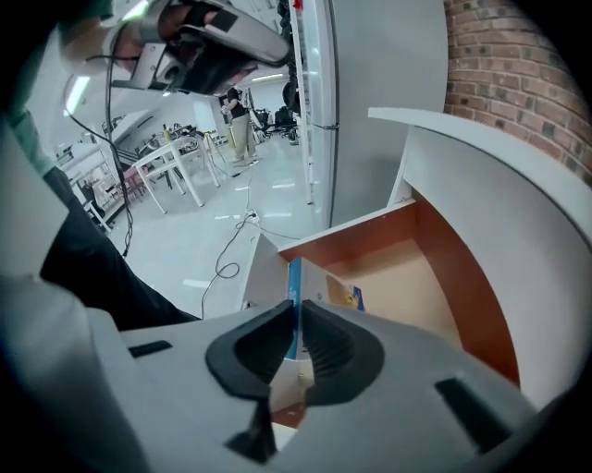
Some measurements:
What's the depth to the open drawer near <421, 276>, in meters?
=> About 0.19 m.
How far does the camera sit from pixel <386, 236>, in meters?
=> About 0.23 m.
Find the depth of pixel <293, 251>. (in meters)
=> About 0.27 m.
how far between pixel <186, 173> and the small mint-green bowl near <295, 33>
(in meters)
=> The camera can't see the small mint-green bowl from here.
